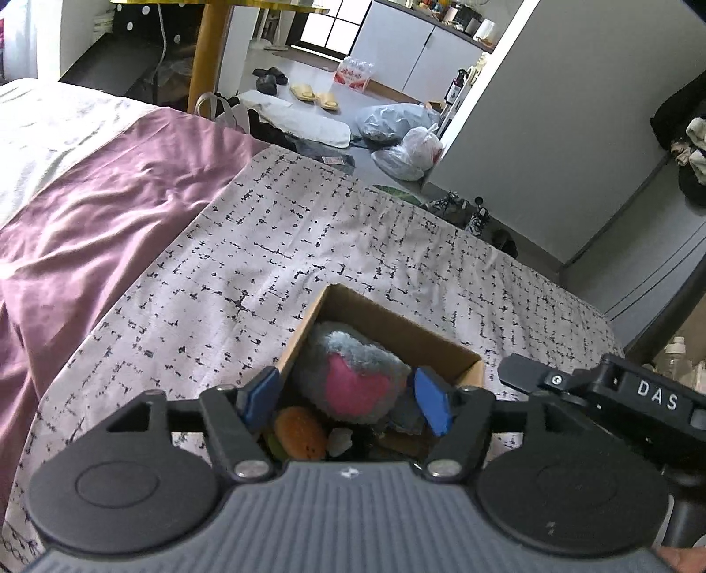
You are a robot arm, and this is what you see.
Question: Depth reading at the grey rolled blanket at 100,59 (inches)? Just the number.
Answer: not found

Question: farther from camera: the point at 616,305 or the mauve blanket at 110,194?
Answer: point at 616,305

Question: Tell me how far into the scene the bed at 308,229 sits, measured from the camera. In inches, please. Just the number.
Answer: 17.3

